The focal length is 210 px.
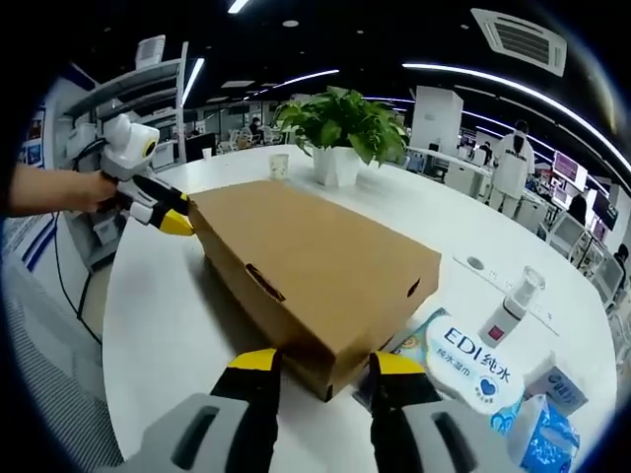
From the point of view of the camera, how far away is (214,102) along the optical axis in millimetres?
4619

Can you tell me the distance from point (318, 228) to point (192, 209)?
170 mm

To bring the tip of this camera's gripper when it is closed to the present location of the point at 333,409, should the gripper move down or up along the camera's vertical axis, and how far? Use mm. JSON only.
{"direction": "down", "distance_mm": 79}

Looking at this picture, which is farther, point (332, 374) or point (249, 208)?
point (249, 208)

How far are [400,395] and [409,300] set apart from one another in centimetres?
7.7

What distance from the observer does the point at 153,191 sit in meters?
0.218

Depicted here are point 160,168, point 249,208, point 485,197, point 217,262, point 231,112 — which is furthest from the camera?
point 231,112

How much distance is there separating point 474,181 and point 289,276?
126.97 inches

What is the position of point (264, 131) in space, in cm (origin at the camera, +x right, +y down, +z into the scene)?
(-175.1, -361.6, 513.4)

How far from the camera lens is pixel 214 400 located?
5.2 cm

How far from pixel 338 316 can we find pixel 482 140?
22.348ft

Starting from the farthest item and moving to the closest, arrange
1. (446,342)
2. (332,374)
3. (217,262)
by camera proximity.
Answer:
(217,262) → (446,342) → (332,374)

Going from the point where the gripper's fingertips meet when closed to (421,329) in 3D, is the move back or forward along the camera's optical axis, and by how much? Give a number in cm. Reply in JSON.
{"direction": "forward", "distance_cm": 2.6}

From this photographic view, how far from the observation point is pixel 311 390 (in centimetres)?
15.9

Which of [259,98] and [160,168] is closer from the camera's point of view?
[160,168]

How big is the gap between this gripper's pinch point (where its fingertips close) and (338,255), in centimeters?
5.8

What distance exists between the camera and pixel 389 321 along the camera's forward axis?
117mm

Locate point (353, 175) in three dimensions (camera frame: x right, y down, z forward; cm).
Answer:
(9.0, -24.8, 61.5)

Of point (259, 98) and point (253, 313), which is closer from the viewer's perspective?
point (253, 313)

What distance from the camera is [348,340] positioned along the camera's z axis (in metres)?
0.091

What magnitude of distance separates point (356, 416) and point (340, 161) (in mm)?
580

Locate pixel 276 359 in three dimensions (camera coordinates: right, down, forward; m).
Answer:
(-0.025, 0.055, 0.097)

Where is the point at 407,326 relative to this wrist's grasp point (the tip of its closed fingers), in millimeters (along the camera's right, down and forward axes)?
(86, 29, 93)

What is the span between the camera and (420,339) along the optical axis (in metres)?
0.144

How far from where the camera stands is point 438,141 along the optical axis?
4.035 metres

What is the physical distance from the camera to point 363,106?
453 millimetres

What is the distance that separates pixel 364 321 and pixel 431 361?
73 millimetres
